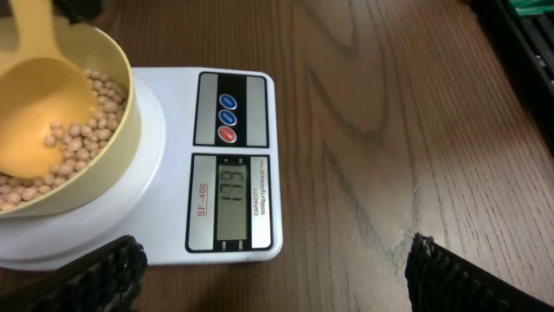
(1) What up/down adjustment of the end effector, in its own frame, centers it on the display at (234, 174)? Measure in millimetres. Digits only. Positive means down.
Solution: 28
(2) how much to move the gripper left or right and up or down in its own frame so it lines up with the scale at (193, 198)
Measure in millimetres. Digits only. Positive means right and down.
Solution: (-56, 36)
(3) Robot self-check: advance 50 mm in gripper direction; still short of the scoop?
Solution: yes
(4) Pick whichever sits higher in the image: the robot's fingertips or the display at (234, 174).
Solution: the display at (234, 174)
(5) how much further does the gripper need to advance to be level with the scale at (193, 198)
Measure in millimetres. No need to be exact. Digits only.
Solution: 85
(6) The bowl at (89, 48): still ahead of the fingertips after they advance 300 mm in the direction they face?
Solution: no
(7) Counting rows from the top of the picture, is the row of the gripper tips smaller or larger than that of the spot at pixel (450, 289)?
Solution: smaller
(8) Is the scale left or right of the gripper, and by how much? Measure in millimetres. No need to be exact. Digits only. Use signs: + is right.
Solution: -56
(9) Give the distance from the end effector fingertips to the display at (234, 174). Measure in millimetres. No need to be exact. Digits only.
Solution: 112
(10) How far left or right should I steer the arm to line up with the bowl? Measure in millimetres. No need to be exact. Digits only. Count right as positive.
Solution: -121
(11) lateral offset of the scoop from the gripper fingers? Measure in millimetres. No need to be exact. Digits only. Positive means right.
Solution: -141
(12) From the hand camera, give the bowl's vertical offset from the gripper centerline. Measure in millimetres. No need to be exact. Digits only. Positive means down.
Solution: -56
